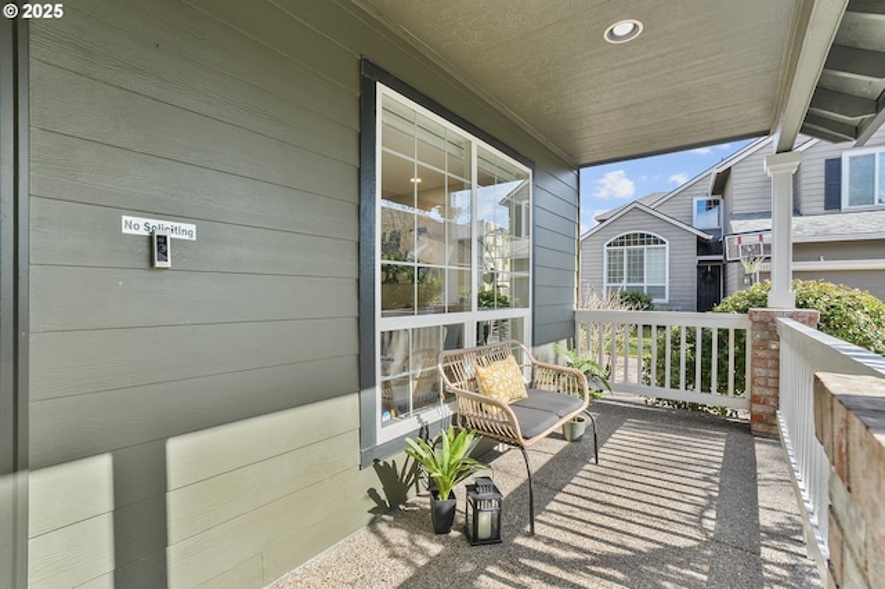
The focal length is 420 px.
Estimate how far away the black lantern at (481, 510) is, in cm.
210.7
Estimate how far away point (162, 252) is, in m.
1.501
